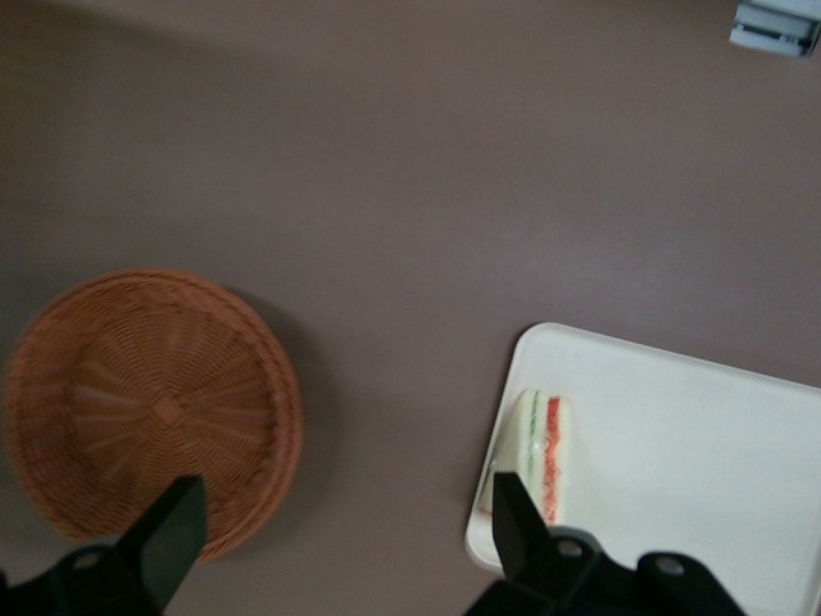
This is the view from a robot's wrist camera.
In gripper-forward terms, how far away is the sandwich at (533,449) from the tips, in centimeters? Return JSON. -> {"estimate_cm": 32.9}
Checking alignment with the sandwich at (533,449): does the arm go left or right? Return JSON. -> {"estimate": "right"}
